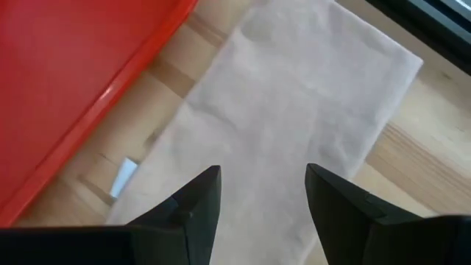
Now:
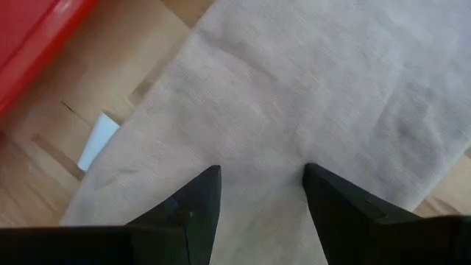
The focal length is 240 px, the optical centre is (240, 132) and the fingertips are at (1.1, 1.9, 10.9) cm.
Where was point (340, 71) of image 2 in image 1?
[279, 120]
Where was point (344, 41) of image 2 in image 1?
[279, 101]
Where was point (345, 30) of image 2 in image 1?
[279, 94]
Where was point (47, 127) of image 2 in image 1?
[87, 169]
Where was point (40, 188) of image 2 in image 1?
[80, 212]
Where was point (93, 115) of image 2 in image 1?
[120, 159]
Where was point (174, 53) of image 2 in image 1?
[171, 116]
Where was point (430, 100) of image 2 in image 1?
[336, 131]
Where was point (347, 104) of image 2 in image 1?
[286, 139]
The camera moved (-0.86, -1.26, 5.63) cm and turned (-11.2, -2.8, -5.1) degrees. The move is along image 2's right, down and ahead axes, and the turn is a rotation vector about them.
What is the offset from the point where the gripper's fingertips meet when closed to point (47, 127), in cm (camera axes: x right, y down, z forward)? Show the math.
In image 1: (87, 169)
Lens distortion: small
Corrected for the turn = (87, 169) rotated by (11.2, 2.8, 5.1) degrees = (103, 109)
Parallax in x = 103 - 47 = 56 px
Pixels from centre = 103 - 240 = -137 px
Depth = (focal length * move right - pixels from centre * move ahead) / parallax = (240 * (-0.86) - (-137) * 5.63) / 56 = (-206.4 - (-771.31)) / 56 = 564.91 / 56 = 10.1 cm
Right of the camera ≈ -8.3 cm
Down from the camera ≈ -0.2 cm
Offset = (right, down, depth) - fingertips = (-8.3, -0.2, 10.1) - (1.1, 1.9, 10.9) = (-9.4, -2.1, -0.8) cm
Would the fingertips close on that exact spot? no
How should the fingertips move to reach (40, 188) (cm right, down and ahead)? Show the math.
In image 1: (80, 212)
Lens distortion: small
Corrected for the turn = (80, 212) rotated by (11.2, 2.8, 5.1) degrees = (98, 148)
Parallax in x = 98 - 40 = 58 px
Pixels from centre = 98 - 240 = -142 px
Depth = (focal length * move right - pixels from centre * move ahead) / parallax = (240 * (-0.86) - (-142) * 5.63) / 58 = (-206.4 - (-799.46)) / 58 = 593.06 / 58 = 10.2 cm
Right of the camera ≈ -8.7 cm
Down from the camera ≈ 2.4 cm
Offset = (right, down, depth) - fingertips = (-8.7, 2.4, 10.2) - (1.1, 1.9, 10.9) = (-9.8, 0.5, -0.7) cm
Would the fingertips close on that exact spot? no
